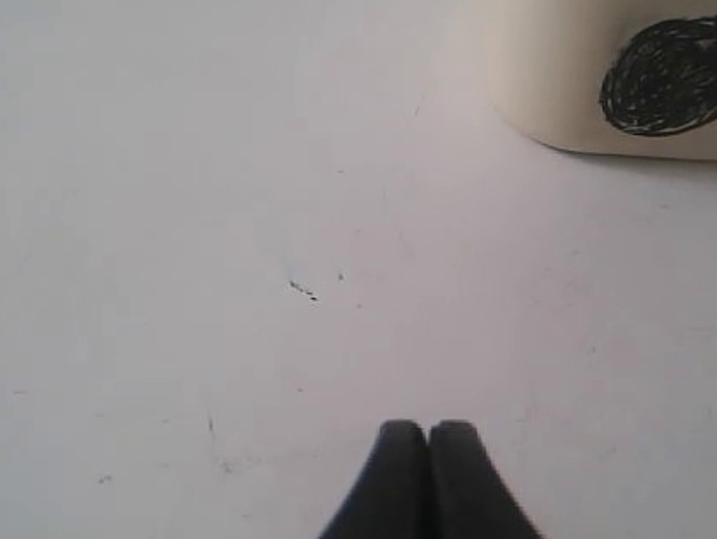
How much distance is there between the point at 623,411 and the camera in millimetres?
294

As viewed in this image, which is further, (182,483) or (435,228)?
(435,228)

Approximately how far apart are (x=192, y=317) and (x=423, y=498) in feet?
0.751

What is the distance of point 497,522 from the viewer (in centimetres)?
8.8

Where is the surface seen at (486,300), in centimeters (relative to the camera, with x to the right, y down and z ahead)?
(5.1, 1.2, 33.1)

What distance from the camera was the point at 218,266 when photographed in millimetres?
333

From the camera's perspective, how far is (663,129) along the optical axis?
38.6 cm

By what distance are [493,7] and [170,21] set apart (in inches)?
7.21

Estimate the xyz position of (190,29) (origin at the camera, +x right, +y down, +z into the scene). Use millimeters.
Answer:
(-91, -131, 469)

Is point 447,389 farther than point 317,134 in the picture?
No

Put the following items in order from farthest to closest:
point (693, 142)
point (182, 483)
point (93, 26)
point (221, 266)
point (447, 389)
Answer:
point (93, 26) → point (693, 142) → point (221, 266) → point (447, 389) → point (182, 483)

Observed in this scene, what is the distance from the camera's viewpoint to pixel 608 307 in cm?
33.3

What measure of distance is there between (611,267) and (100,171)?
0.223 metres

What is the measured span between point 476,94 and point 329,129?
8.7 centimetres

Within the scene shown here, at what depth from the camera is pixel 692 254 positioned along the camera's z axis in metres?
0.362

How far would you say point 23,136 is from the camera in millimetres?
386

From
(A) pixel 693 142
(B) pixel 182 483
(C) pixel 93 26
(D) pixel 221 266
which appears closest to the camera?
(B) pixel 182 483

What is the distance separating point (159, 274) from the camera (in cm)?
32.7

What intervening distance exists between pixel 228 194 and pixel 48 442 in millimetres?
137

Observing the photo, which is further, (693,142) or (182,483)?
(693,142)

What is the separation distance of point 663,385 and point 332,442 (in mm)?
124

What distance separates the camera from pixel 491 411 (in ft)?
0.948

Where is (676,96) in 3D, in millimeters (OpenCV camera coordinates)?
(144, -78, 372)
